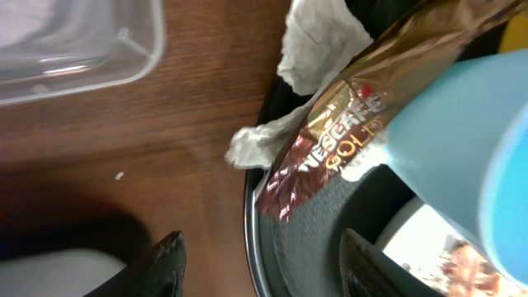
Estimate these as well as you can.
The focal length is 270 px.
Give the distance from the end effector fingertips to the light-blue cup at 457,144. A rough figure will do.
3in
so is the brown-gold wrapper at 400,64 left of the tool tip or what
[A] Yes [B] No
B
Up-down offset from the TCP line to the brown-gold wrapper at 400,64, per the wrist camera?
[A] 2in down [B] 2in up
B
